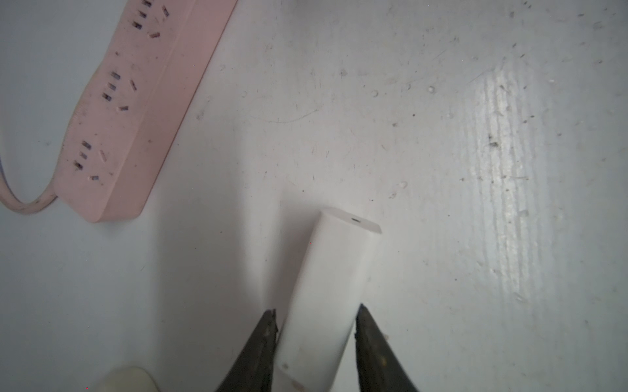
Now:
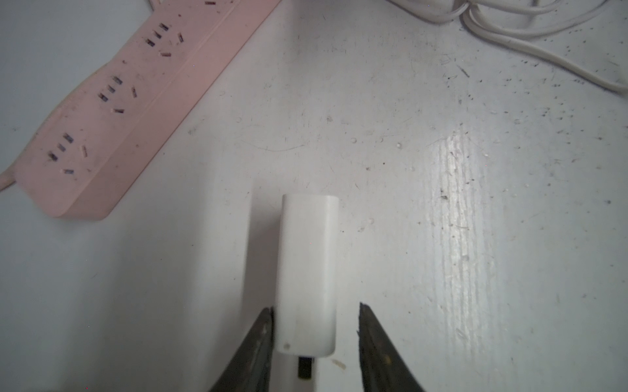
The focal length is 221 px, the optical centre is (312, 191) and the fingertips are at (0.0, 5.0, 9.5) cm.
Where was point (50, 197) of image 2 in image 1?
[85, 204]
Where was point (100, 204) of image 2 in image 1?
[131, 204]
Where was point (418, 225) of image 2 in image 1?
[462, 181]
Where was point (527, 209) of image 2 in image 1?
[610, 143]
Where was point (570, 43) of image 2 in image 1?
out of view
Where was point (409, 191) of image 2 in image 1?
[448, 144]
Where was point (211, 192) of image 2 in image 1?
[230, 177]
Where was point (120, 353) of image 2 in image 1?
[177, 333]
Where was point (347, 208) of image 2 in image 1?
[374, 174]
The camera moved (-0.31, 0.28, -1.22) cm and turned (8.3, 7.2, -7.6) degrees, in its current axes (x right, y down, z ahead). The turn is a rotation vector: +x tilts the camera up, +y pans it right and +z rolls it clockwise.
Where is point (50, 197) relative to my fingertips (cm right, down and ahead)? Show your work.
Match in image 1: (85, 204)
Lens distortion: small
Corrected for the turn = (85, 204) rotated by (-8.3, -7.2, 7.6) degrees = (14, 204)
Disparity in x = 14 − 50 = -36 px
Pixels from centre = 14 − 312 = -298 px
Depth = (focal length × move right − pixels from centre × move ahead) ÷ disparity = (221 × (-0.31) − (-298) × (-1.22)) ÷ (-36) = (-68.51 − 363.56) ÷ (-36) = -432.07 ÷ (-36) = 12.0 cm
Right of the camera = (x − centre x) × depth ÷ focal length = (50 − 312) × 12.0 ÷ 221 = -14.2 cm
Down from the camera = (y − centre y) × depth ÷ focal length = (197 − 191) × 12.0 ÷ 221 = 0.3 cm
From the fingertips = (right, down, depth) − fingertips = (-14.2, 0.3, 12.0) − (0.0, 5.0, 9.5) = (-14.2, -4.7, 2.5) cm
If I closed now, would that point be between the fingertips? no
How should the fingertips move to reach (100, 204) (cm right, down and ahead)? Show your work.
Match in image 1: (131, 204)
Lens distortion: small
Corrected for the turn = (131, 204) rotated by (-8.3, -7.2, 7.6) degrees = (74, 211)
Disparity in x = 74 − 100 = -26 px
Pixels from centre = 74 − 312 = -238 px
Depth = (focal length × move right − pixels from centre × move ahead) ÷ disparity = (221 × (-0.31) − (-238) × (-1.22)) ÷ (-26) = (-68.51 − 290.36) ÷ (-26) = -358.87 ÷ (-26) = 13.8 cm
Right of the camera = (x − centre x) × depth ÷ focal length = (100 − 312) × 13.8 ÷ 221 = -13.2 cm
Down from the camera = (y − centre y) × depth ÷ focal length = (204 − 191) × 13.8 ÷ 221 = 0.8 cm
From the fingertips = (right, down, depth) − fingertips = (-13.2, 0.8, 13.8) − (0.0, 5.0, 9.5) = (-13.2, -4.2, 4.3) cm
If I closed now, would that point be between the fingertips? no
